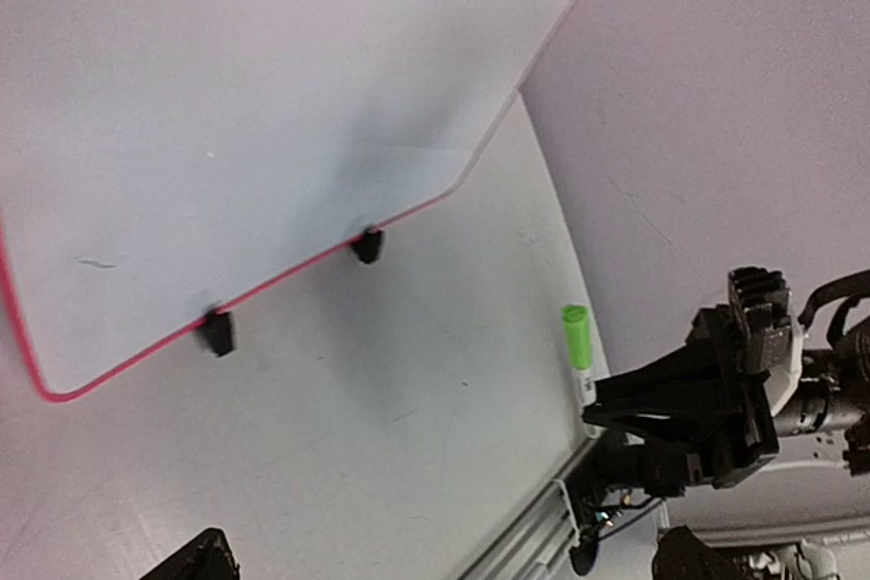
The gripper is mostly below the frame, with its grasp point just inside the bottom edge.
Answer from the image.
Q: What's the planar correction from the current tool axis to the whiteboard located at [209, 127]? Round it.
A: left 10 centimetres and up 8 centimetres
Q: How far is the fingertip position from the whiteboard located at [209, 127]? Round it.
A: about 17 centimetres
